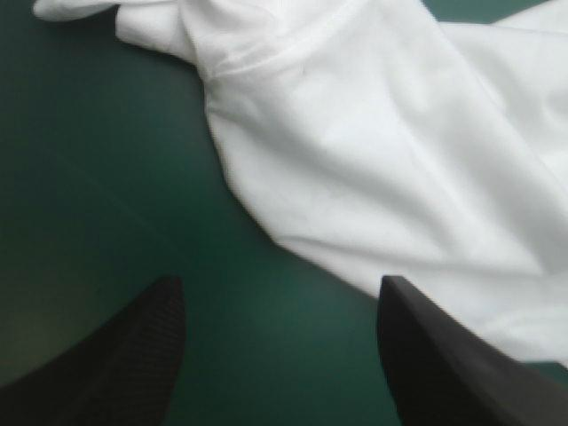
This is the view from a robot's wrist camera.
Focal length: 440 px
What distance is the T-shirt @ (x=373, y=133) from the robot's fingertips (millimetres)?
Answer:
roughly 116 millimetres
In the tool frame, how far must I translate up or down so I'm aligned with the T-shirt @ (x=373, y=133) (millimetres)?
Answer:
up 23 millimetres
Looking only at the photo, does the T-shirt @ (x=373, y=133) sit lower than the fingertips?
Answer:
no
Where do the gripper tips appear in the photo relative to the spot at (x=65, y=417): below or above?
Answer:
above
